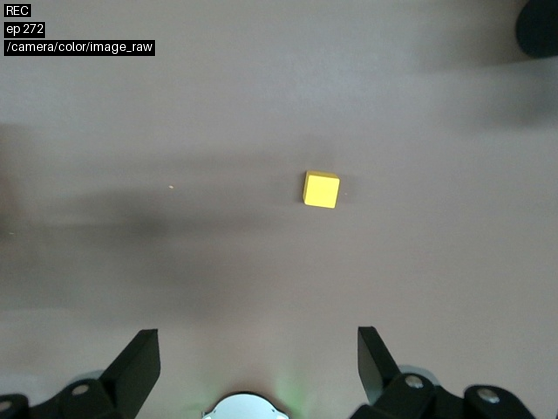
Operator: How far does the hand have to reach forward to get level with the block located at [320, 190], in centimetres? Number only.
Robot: 38.5
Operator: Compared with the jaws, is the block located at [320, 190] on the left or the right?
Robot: right
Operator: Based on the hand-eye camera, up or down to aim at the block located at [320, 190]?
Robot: up
